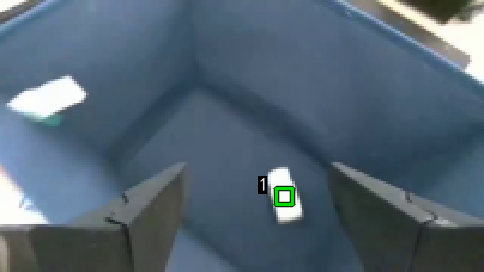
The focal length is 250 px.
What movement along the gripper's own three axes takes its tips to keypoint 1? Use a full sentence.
Measured from the fingertips in the gripper frame, keypoint 1 lies 2.3 inches to the right, 6.8 inches down and 9.4 inches forward.
